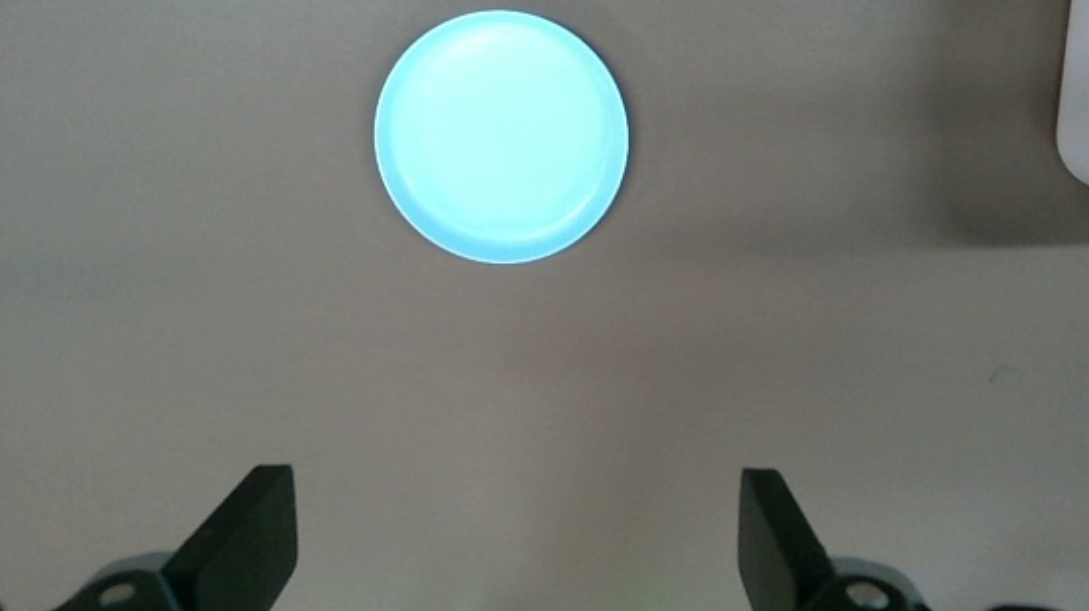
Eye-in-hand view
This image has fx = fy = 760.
(1) Ignore everything else; how wide is the blue plate?
Solution: 0.185 metres wide.
